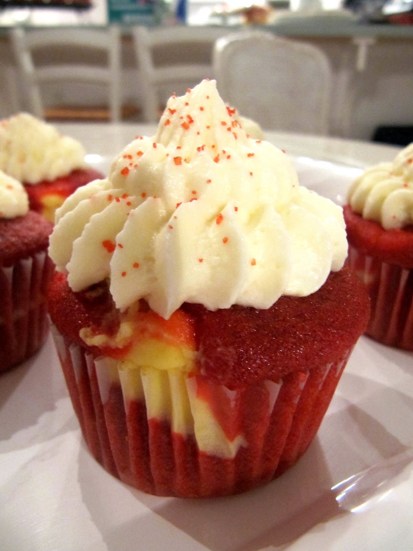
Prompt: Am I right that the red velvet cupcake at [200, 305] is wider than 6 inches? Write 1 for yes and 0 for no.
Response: 0

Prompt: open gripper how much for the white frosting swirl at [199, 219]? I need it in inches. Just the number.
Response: 2.5

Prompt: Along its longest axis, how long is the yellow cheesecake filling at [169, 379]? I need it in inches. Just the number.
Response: 1.6

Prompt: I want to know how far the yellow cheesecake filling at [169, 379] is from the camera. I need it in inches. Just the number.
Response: 6.2

